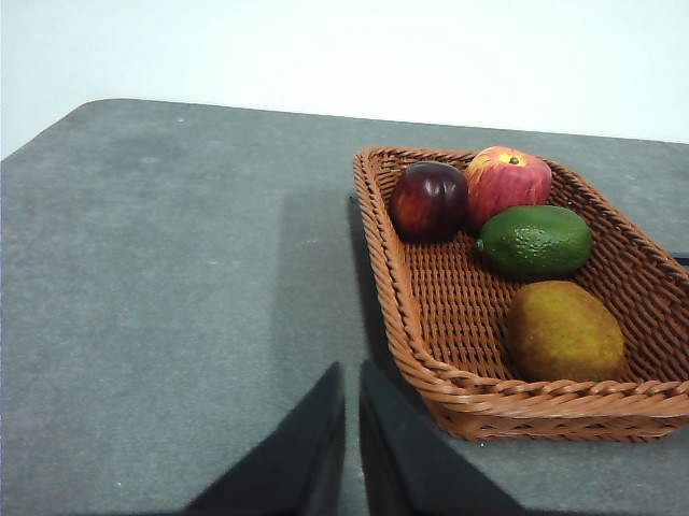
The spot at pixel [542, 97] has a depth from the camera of 72.1 centimeters.
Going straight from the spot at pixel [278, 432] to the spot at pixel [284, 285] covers 26.2 centimeters.
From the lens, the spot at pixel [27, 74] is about 63.8 centimeters away.
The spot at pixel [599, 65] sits 69.8 centimeters from the camera.
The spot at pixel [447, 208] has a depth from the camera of 37.6 centimeters.
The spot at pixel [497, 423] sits 23.6 centimeters from the camera.
